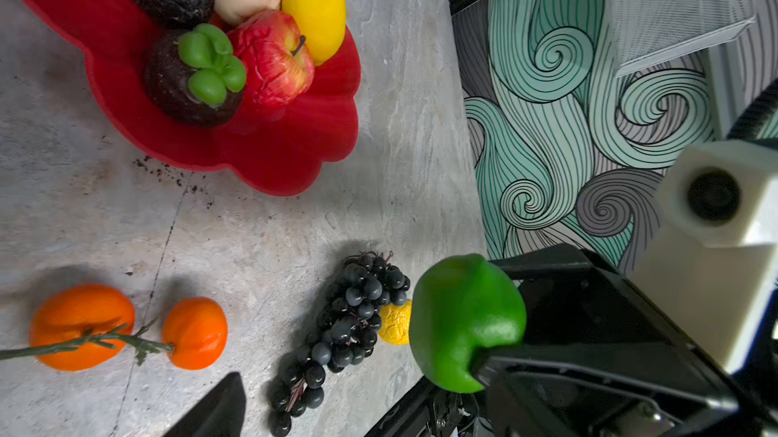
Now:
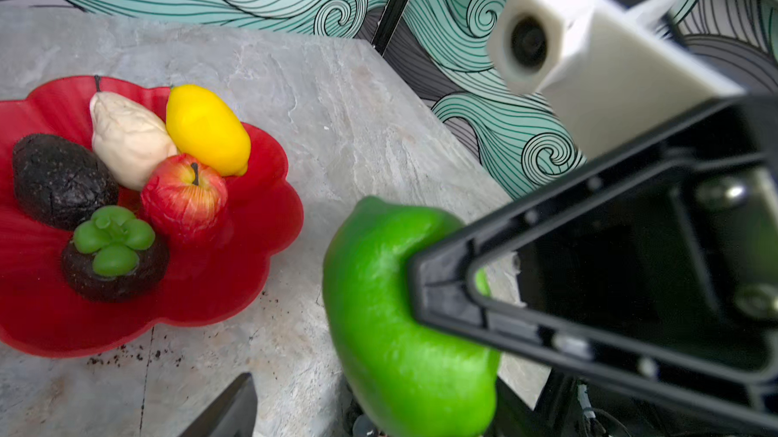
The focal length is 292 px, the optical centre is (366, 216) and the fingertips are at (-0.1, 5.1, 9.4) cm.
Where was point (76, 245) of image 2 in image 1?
[181, 50]
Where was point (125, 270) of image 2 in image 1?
[214, 102]
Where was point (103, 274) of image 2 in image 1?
[194, 94]
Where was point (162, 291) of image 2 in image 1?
[219, 135]
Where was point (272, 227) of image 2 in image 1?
[328, 134]
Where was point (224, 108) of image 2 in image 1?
out of view
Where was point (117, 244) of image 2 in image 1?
[215, 73]
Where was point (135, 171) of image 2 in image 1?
[236, 1]
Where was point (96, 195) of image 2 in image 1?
[199, 2]
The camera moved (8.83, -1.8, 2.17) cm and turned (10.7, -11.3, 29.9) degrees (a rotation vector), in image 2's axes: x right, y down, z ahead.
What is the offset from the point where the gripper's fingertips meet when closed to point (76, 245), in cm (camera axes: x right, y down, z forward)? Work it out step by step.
Same point in image 1: (181, 50)
Lens distortion: small
Without the rotation = (181, 50) rotated by (-10.7, 11.3, -29.9) degrees = (224, 208)
Disparity in x = 224 - 76 = 148 px
Pixels from centre = 224 - 366 = -142 px
Depth = (focal length * move right - pixels from centre * move ahead) / disparity = (292 * 8.83 - (-142) * 2.17) / 148 = (2578.36 - (-308.14)) / 148 = 2886.5 / 148 = 19.5 cm
Right of the camera: about -19.4 cm
Down from the camera: about 1.7 cm
Offset = (right, down, depth) - fingertips = (-19.4, 1.7, 19.5) - (-0.1, 5.1, 9.4) = (-19.3, -3.4, 10.1) cm
Would the fingertips close on that exact spot? no
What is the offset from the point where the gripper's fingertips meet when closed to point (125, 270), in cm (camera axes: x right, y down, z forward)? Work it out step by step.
Same point in image 1: (214, 102)
Lens distortion: small
Without the rotation = (214, 102) rotated by (-10.7, 11.3, -29.9) degrees = (264, 231)
Disparity in x = 264 - 125 = 139 px
Pixels from centre = 264 - 366 = -102 px
Depth = (focal length * move right - pixels from centre * move ahead) / disparity = (292 * 8.83 - (-102) * 2.17) / 139 = (2578.36 - (-221.34)) / 139 = 2799.7 / 139 = 20.1 cm
Right of the camera: about -16.6 cm
Down from the camera: about 3.4 cm
Offset = (right, down, depth) - fingertips = (-16.6, 3.4, 20.1) - (-0.1, 5.1, 9.4) = (-16.5, -1.7, 10.7) cm
Would the fingertips close on that exact spot? no
